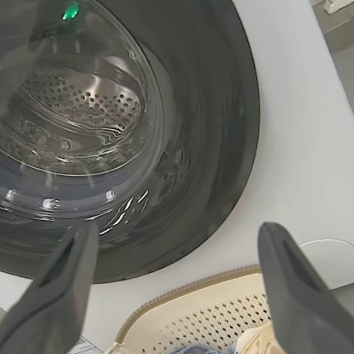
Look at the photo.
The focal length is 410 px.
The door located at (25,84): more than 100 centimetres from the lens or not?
No.
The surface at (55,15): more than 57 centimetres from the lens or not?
No.
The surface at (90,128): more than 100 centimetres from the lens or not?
No.
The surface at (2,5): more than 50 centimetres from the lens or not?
No.
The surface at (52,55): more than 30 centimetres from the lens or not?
Yes.
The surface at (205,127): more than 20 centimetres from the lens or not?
Yes.
